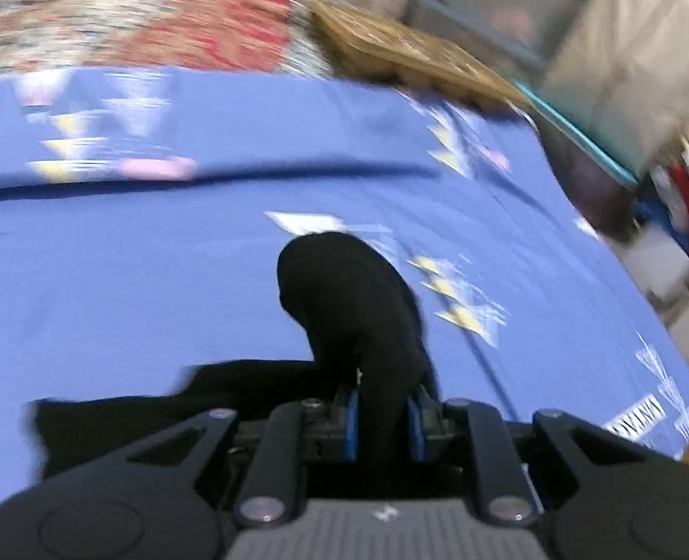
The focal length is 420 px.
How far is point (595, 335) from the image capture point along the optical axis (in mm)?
499

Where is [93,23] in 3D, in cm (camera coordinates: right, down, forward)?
(-39.8, -39.1, 47.1)

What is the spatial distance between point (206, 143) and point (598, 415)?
57.0cm

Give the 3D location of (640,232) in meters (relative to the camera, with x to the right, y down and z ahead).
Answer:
(0.585, -0.097, 0.682)

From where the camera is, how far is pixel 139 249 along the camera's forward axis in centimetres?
39.1

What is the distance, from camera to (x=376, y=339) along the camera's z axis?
114 mm

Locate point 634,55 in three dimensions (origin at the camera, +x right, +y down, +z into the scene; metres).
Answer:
(0.574, -0.464, 0.609)

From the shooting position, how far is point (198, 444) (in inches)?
3.08

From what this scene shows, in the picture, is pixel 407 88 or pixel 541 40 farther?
pixel 541 40

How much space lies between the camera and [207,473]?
70 millimetres

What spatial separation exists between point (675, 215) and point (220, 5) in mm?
967

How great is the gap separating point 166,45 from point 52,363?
0.464m

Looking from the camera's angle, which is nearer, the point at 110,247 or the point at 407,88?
the point at 110,247

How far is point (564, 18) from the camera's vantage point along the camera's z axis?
80.3 centimetres

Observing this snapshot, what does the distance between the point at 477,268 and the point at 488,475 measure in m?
0.486

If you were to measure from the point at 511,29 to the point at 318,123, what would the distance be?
792 millimetres

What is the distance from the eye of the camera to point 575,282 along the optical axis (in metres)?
0.571

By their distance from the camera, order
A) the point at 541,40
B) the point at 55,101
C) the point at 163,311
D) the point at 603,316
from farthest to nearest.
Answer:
1. the point at 541,40
2. the point at 603,316
3. the point at 55,101
4. the point at 163,311

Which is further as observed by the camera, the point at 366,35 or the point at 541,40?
the point at 541,40

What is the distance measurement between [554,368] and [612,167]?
51.2 centimetres

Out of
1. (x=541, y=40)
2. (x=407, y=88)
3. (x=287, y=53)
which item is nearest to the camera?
(x=287, y=53)

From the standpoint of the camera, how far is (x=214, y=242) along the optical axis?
427 mm

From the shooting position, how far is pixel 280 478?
66 millimetres
